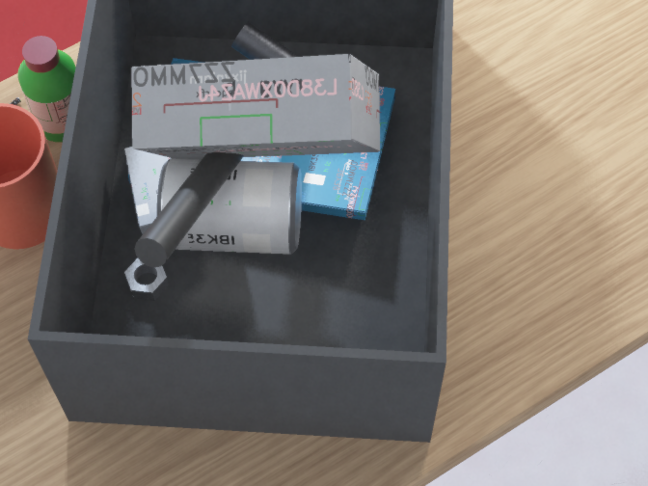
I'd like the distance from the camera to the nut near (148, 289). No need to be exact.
45 inches
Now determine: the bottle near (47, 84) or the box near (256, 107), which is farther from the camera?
The bottle
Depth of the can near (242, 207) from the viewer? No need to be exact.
41 inches
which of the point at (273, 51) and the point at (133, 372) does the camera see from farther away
The point at (273, 51)
